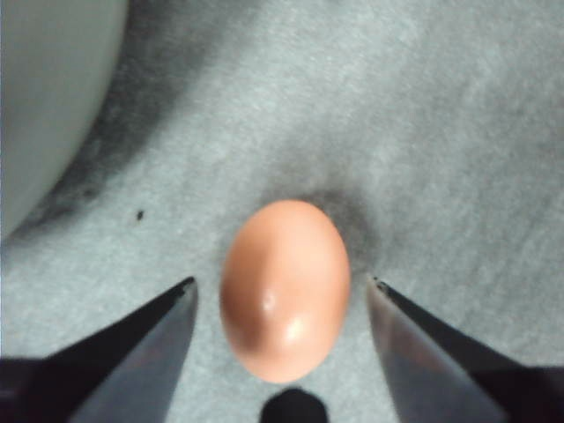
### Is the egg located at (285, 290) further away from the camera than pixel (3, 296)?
No

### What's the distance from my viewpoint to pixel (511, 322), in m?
0.149 metres

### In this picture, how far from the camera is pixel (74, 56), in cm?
12.3 centimetres

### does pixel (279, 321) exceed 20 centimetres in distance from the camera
No

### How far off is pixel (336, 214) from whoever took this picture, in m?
0.156 metres

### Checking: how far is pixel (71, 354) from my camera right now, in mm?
79 millimetres

